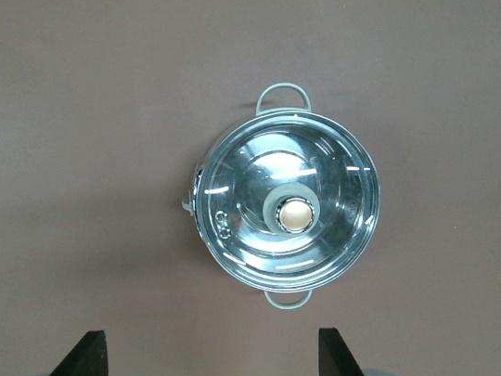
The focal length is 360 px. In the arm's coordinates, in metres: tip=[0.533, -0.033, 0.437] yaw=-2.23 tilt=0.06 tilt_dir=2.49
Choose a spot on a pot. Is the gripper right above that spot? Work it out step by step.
Pot: at (287, 213)
Going straight down, the gripper lands at: (227, 201)
Gap right in the picture ≈ 0.072 m
Gap up in the picture ≈ 0.002 m
Picture right, in the arm's axes = (cos(yaw), sin(yaw)) = (cos(-2.23), sin(-2.23)) = (-0.612, -0.790)
Picture up, in the arm's axes = (-sin(yaw), cos(yaw)) = (0.790, -0.612)
Move = gap right × picture right + gap up × picture up = 0.072 × (-0.612, -0.790) + 0.002 × (0.790, -0.612) = (-0.042, -0.058) m
Target = tip + move = (0.533, -0.033) + (-0.042, -0.058) = (0.491, -0.091) m
Distance to move = √((-0.042)² + (-0.058)²) = 0.072 m
Lined up (within 0.02 m)? 0.072 ≥ 0.02, so no
